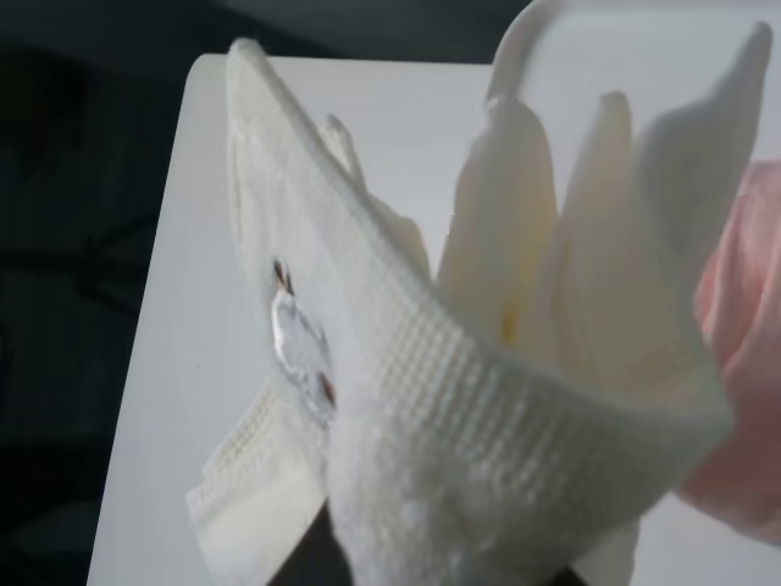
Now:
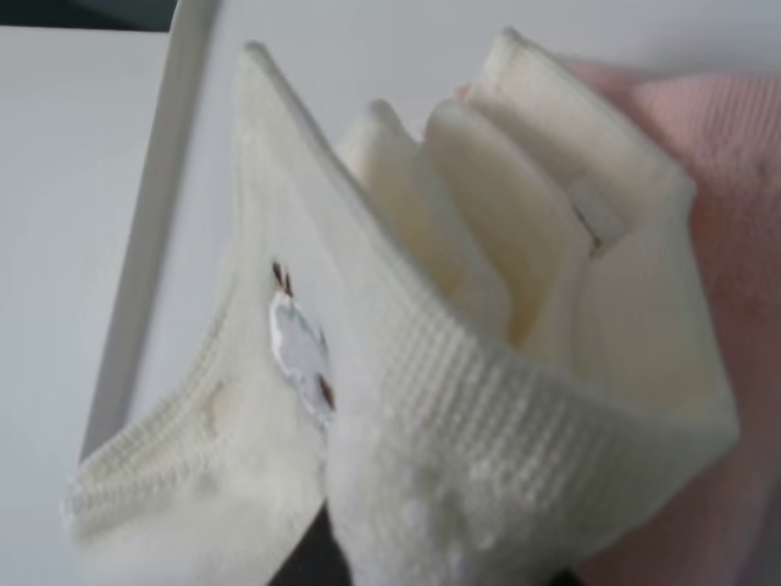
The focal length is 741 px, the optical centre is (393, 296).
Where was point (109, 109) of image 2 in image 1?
[426, 118]
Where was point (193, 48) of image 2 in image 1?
[518, 67]
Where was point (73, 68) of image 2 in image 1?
[389, 86]
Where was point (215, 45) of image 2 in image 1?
[540, 65]
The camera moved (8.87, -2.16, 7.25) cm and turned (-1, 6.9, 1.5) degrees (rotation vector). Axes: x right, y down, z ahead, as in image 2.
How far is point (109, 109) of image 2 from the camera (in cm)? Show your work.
Same point in image 1: (426, 118)
Lens distortion: small
Corrected for the turn = (426, 118) rotated by (1, -6.9, -1.5) degrees = (332, 104)
Disparity in x = 332 - 109 = 223 px
Pixels from centre = 332 - 393 = -61 px
Depth = (focal length * move right - pixels from centre * move ahead) / disparity = (741 * 8.87 - (-61) * 7.25) / 223 = (6572.67 - (-442.25)) / 223 = 7014.92 / 223 = 31.5 cm
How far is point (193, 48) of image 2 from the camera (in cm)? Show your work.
Same point in image 1: (518, 67)
Lens distortion: small
Corrected for the turn = (518, 67) rotated by (1, -6.9, -1.5) degrees = (422, 54)
Disparity in x = 422 - 193 = 229 px
Pixels from centre = 422 - 393 = 29 px
Depth = (focal length * move right - pixels from centre * move ahead) / disparity = (741 * 8.87 - 29 * 7.25) / 229 = (6572.67 - 210.25) / 229 = 6362.42 / 229 = 27.8 cm
